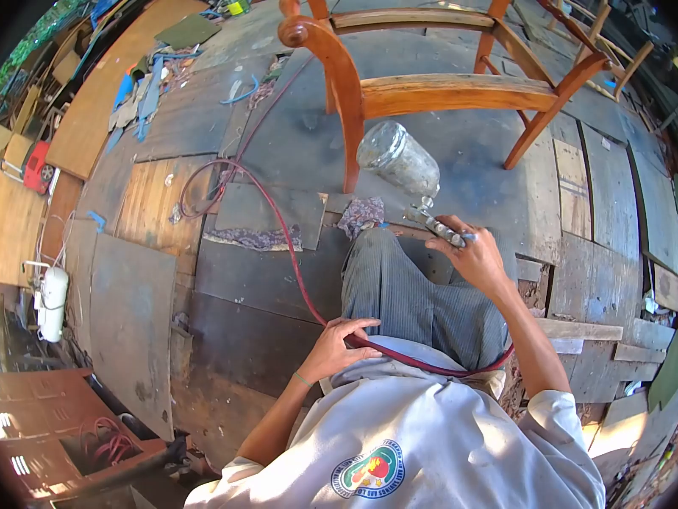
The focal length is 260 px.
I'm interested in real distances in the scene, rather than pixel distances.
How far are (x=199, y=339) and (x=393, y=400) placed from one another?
2.719 ft

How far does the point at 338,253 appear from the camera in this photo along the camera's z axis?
2.474 feet

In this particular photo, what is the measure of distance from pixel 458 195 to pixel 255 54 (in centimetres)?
133.8

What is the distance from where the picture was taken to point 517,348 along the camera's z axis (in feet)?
0.993

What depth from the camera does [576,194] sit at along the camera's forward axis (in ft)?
2.226

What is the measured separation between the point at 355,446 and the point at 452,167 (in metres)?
0.805

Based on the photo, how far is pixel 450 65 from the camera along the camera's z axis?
0.849 metres

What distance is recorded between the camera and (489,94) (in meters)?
0.371

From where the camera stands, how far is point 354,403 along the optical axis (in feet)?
1.051

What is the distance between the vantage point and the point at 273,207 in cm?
78.7

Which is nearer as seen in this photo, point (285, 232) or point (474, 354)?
point (474, 354)

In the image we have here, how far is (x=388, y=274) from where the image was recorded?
1.832 ft

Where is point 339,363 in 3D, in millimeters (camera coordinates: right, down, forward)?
(1, 181, 404)

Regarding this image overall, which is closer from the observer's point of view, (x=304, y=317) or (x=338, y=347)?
(x=338, y=347)

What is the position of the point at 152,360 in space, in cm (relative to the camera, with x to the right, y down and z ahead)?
(-78.8, 44.1, 81.7)

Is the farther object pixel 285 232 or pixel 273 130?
pixel 273 130

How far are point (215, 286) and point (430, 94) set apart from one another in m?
0.869

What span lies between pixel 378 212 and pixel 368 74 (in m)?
0.642

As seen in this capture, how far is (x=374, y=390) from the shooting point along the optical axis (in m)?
0.346

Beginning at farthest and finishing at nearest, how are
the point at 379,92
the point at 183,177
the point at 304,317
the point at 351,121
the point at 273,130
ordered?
1. the point at 183,177
2. the point at 273,130
3. the point at 304,317
4. the point at 351,121
5. the point at 379,92

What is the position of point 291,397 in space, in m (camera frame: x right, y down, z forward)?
(-0.077, 0.231, 0.373)

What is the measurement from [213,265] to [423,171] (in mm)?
793

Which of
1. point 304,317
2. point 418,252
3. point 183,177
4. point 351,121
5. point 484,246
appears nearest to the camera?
point 484,246
